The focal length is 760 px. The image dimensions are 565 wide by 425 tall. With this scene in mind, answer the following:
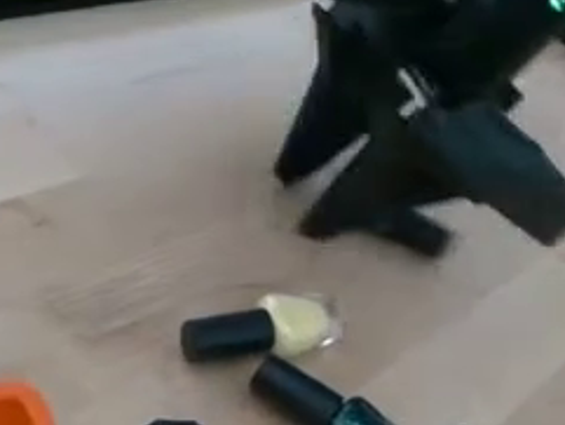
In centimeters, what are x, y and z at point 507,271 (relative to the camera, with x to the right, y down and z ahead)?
(11.0, 2.9, 36.4)

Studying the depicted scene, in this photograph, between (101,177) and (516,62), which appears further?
(101,177)

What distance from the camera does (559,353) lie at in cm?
32.9

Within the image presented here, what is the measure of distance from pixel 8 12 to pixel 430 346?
10.29 inches

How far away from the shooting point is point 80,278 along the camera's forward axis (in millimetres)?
286

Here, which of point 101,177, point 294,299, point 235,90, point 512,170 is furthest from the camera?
point 235,90

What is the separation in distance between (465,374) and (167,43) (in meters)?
0.237

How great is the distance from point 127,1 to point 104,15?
0.022 m

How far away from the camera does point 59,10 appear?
16.25 inches

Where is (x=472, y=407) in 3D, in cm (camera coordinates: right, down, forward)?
(7.6, 7.8, 29.3)

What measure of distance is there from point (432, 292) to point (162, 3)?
0.234 m

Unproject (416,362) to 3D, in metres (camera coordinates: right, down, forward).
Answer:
(0.055, 0.061, 0.302)

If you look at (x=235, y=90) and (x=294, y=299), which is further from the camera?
(x=235, y=90)

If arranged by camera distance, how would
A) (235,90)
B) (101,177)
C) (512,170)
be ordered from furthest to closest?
(235,90) → (101,177) → (512,170)

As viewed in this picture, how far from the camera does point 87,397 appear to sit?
249 mm

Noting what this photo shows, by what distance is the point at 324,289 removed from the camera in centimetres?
31.8

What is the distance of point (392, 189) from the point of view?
0.312 metres

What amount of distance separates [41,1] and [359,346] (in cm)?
24.4

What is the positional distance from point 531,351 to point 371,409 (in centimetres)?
10.3

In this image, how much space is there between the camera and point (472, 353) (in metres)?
0.314

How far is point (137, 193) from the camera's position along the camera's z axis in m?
0.329

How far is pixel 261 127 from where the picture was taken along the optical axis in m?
0.390
